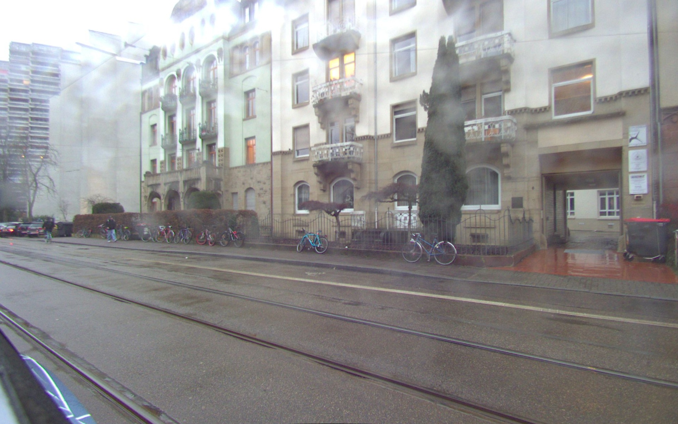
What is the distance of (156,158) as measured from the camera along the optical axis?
34786 millimetres

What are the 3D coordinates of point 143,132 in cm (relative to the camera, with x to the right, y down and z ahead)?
(-1970, -785, 3649)

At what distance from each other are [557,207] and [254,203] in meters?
19.6

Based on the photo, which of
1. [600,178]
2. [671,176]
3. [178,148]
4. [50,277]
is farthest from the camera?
[178,148]

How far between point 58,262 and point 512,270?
15476 millimetres

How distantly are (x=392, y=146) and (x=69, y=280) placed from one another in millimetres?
14997

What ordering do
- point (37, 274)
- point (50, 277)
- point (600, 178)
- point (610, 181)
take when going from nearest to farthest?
point (50, 277) → point (37, 274) → point (600, 178) → point (610, 181)

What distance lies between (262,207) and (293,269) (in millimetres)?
14961

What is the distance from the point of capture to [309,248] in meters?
14.3

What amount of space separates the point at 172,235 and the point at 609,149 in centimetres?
2238

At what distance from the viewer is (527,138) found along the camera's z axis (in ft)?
48.3

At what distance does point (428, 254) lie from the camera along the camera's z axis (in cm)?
1114

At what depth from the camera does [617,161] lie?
44.8 ft

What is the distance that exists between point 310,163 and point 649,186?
53.4 feet

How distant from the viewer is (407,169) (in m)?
18.4

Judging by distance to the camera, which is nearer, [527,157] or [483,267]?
[483,267]

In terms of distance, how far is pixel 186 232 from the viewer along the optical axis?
20170 mm

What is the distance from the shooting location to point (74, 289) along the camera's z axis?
7.56m

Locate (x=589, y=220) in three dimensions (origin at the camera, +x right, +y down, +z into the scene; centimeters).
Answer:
(2401, 85, 3314)

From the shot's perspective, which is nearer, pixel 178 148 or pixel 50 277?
pixel 50 277

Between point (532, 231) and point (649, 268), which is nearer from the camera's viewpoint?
point (649, 268)

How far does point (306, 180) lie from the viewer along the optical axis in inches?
893

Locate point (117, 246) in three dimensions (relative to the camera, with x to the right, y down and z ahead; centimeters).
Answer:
(-1293, 208, 2110)
